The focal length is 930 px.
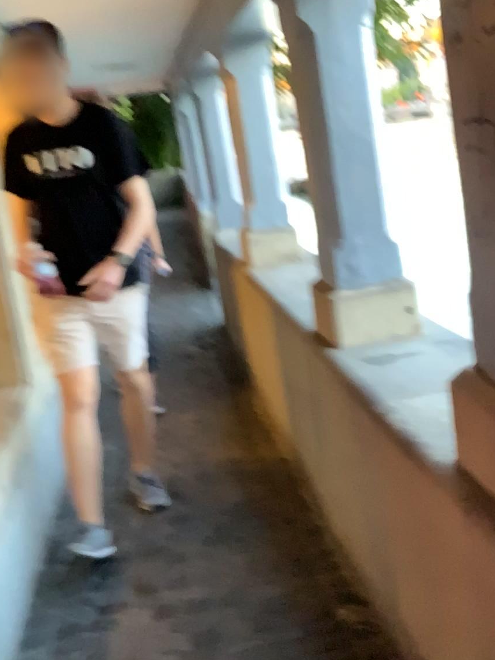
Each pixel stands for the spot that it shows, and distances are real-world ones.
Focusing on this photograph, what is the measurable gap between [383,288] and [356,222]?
22cm

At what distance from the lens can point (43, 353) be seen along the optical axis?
3.40 meters

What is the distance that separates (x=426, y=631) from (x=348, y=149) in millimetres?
1428

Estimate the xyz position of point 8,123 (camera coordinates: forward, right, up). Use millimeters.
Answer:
(3862, -969, 844)

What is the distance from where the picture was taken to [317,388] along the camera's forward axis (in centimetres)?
300

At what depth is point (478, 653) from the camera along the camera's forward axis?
1.68 meters

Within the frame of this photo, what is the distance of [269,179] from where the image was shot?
4572 millimetres

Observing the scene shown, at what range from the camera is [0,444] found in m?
3.23

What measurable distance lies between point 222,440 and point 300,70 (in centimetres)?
209

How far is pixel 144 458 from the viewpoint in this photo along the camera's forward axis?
3.89 metres

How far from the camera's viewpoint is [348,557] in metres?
2.82

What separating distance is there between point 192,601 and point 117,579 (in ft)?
1.13

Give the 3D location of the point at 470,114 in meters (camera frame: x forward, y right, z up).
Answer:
(1.49, 0.36, 0.35)

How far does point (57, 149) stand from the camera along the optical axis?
3.29 metres

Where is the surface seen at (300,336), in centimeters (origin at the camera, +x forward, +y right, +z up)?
(327, 19, -2)

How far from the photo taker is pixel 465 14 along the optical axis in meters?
1.42
